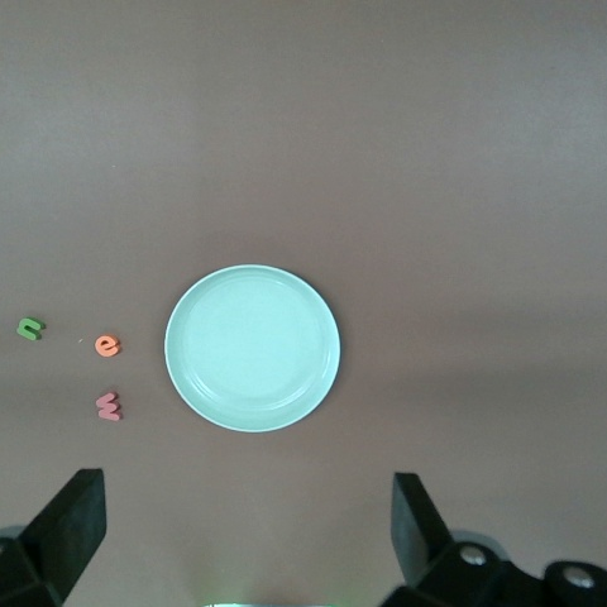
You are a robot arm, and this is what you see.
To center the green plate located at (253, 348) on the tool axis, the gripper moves 0.02 m to the left and 0.04 m down.
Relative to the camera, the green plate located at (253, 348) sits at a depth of 0.58 m.
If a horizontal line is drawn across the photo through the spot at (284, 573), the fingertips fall above it.
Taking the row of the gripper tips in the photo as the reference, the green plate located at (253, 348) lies above it.
